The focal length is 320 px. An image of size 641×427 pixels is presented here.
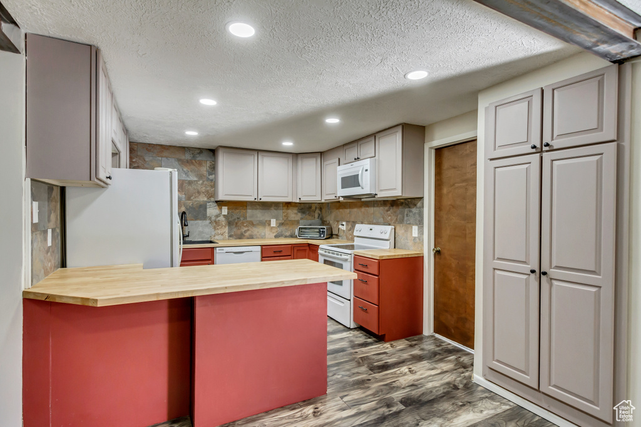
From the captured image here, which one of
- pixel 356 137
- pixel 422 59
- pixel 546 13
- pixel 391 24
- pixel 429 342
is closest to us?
pixel 546 13

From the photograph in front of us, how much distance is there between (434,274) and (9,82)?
357 cm

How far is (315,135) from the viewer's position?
3.83 m

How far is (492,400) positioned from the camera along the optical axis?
2186mm

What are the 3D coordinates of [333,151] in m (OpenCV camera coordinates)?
(0.18, -0.88, 4.51)

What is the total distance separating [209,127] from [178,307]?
211cm

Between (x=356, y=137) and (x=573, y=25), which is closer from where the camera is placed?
(x=573, y=25)

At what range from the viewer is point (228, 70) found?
2061 mm

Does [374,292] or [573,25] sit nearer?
[573,25]

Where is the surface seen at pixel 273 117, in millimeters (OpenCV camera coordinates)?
(-457, -938, 3105)

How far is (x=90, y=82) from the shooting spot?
180 centimetres

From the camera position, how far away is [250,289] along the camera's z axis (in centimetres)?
186

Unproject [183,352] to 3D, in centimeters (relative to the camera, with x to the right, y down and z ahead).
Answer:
(-86, 88, 200)

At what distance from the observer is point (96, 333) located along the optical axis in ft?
5.83

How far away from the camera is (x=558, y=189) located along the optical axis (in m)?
1.89

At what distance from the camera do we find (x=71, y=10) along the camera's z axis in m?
1.44

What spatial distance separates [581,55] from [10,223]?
3176 mm

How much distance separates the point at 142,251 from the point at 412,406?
2386 millimetres

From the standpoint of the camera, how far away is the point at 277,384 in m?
2.09

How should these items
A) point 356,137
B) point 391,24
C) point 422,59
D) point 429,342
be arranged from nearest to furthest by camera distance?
point 391,24
point 422,59
point 429,342
point 356,137

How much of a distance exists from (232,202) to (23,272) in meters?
3.18

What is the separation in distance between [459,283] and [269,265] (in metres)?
1.91
